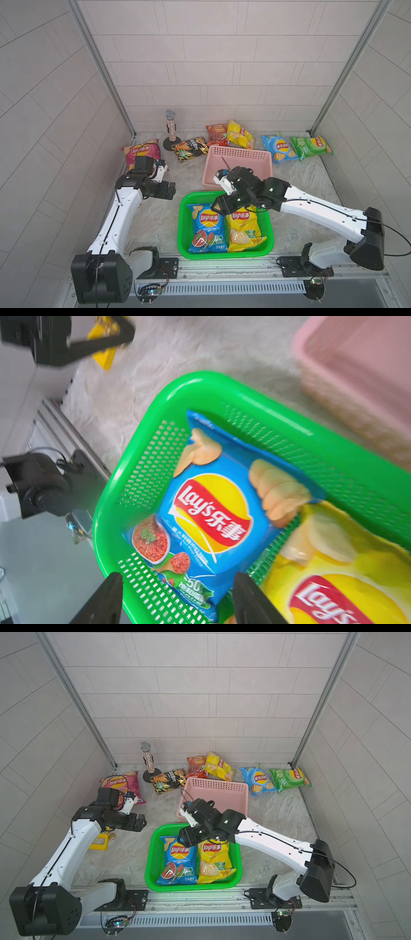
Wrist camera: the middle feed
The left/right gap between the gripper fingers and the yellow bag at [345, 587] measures 131 mm right.
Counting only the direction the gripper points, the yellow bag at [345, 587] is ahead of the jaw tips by 37 mm.
